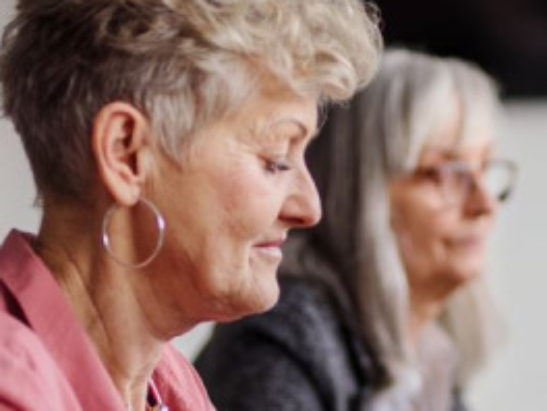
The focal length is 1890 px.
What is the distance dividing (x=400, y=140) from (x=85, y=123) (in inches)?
46.9

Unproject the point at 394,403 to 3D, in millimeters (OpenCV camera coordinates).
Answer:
(174, 284, 2711)

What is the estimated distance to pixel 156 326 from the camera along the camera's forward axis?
5.42ft

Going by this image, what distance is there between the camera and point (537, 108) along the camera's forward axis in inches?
170

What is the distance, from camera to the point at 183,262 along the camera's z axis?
1652mm

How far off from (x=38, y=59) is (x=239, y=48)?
18 cm

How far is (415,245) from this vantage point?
9.11 ft

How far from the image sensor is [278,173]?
5.64 feet

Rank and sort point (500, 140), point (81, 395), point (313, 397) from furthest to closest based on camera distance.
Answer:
1. point (500, 140)
2. point (313, 397)
3. point (81, 395)

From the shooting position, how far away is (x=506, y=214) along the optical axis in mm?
4293

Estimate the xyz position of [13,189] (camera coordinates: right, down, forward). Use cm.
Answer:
(-60, -4, 432)

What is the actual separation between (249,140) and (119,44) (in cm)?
15

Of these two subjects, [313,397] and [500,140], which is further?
[500,140]

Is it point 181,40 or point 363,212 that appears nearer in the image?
point 181,40

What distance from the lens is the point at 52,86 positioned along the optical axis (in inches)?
64.4

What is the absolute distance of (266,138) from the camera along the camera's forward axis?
1.71m

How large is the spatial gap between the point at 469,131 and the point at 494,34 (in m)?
1.55

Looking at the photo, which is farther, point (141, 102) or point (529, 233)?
point (529, 233)

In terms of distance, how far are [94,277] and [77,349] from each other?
0.11 m

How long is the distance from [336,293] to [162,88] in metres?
1.06

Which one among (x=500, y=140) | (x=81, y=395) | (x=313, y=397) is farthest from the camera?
(x=500, y=140)

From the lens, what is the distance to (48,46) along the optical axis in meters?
1.64

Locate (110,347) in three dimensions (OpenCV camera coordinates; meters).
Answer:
(-0.14, 0.12, 1.63)
